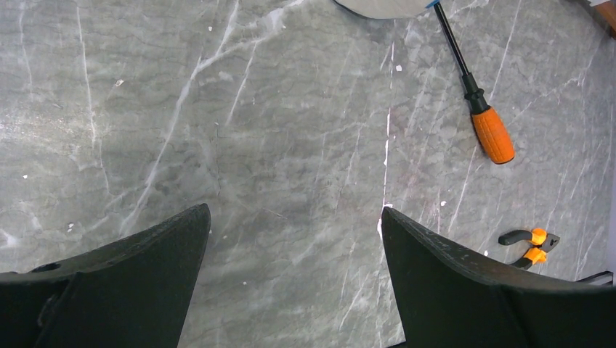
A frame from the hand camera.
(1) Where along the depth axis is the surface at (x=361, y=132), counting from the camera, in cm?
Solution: Roughly 25.8 cm.
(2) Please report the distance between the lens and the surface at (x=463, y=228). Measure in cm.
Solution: About 34.0 cm from the camera.
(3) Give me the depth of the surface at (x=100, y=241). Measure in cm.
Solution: It's roughly 16.8 cm from the lens.
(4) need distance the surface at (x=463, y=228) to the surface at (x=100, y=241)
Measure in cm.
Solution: approx 33.1 cm
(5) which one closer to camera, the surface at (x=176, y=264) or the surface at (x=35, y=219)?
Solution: The closer one is the surface at (x=176, y=264).
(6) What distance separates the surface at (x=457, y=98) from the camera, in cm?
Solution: Depth: 32.3 cm.
